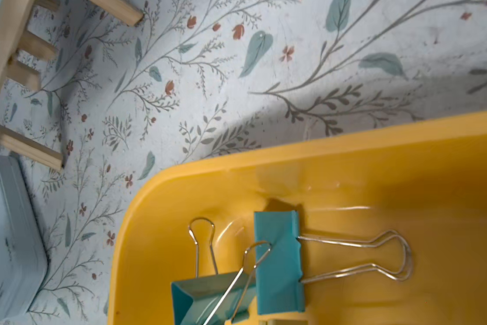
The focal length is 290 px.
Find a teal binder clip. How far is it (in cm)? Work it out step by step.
Location: (282, 283)
Endpoints: (264, 263), (412, 258)
Span in pixels = sqrt((412 - 264)^2 + (263 - 258)^2) = 148 px
Real span ≈ 7.4 cm
Depth = focal length * real span / span in pixels = 290 * 7.4 / 148 = 14.5 cm
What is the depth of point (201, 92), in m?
0.240
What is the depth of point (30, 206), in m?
0.378
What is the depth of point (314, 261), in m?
0.167
